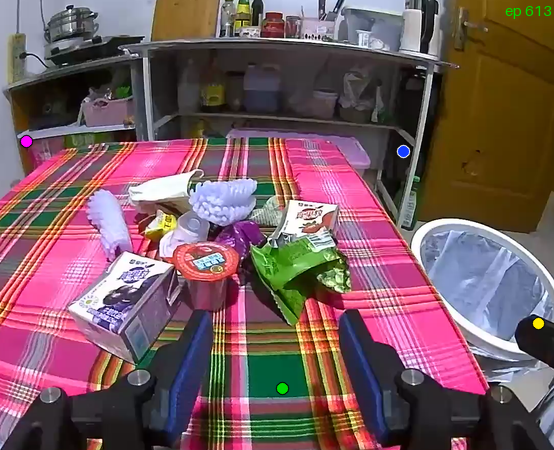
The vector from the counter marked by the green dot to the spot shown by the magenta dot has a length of 1555 mm.
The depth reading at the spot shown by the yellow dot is 101 mm.
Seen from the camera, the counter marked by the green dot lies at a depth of 173 mm.
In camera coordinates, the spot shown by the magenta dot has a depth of 1072 mm.
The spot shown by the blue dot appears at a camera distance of 1275 mm.
